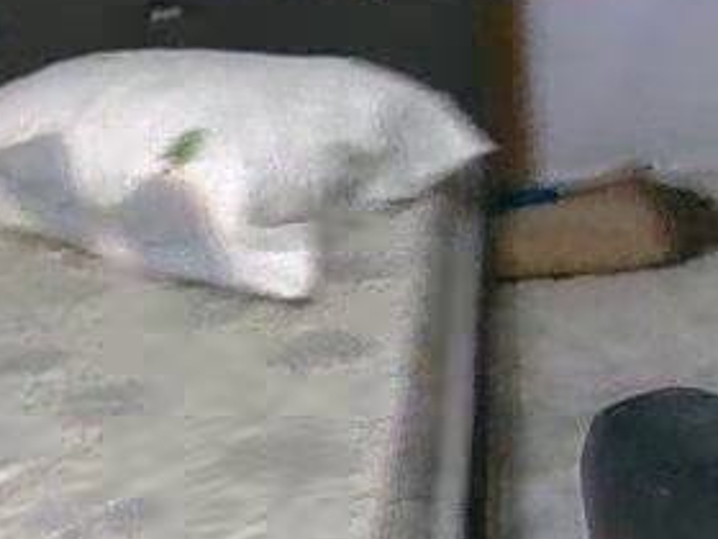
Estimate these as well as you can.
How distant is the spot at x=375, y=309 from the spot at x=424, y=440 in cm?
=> I get 16.0 cm.
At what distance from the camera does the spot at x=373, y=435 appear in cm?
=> I'd estimate 78.7 cm.
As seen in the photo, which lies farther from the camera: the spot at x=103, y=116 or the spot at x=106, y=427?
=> I'd go with the spot at x=103, y=116.
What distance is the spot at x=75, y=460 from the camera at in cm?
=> Estimated at 79.0 cm.
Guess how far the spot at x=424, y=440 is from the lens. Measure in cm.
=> The depth is 83.1 cm.
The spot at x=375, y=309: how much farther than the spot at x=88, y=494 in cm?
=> By about 20.3 cm.
